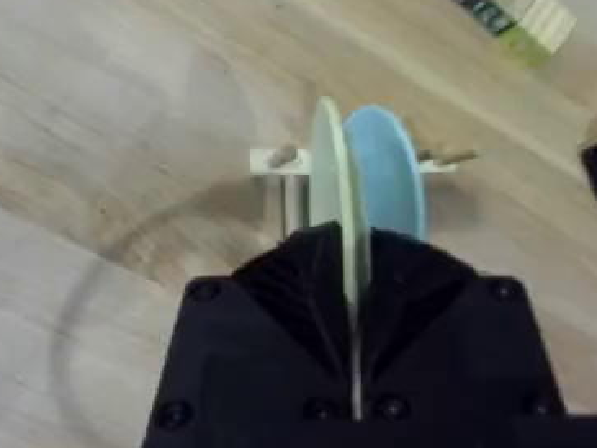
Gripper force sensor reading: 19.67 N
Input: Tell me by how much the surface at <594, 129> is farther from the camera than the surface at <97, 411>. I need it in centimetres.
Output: 5.5 cm.
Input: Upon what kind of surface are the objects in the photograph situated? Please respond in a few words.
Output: A light wooden surface
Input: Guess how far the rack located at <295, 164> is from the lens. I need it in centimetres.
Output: 34.0 cm.
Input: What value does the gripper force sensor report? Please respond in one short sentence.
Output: The gripper force sensor reports 19.67 N.
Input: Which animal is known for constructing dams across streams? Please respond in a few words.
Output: The beaver
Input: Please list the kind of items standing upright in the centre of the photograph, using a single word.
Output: Plates
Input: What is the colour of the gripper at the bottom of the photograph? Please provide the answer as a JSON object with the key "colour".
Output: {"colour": "black"}
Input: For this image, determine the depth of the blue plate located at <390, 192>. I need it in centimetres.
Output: 26.9 cm.
